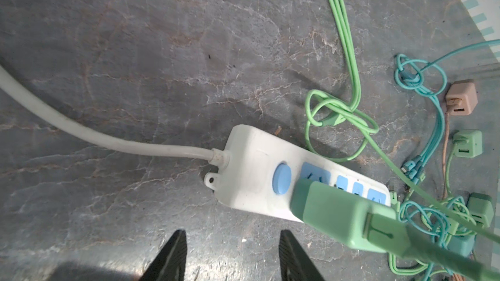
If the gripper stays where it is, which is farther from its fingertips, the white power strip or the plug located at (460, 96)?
plug
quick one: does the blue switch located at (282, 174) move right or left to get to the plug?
right
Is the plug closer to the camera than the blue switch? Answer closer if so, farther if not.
farther
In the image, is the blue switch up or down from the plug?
down
